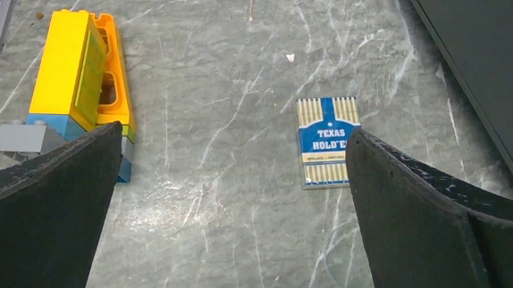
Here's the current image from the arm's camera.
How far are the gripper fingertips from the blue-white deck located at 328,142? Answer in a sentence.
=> From the fingertips, the distance to the blue-white deck located at 328,142 comes to 0.255 m.
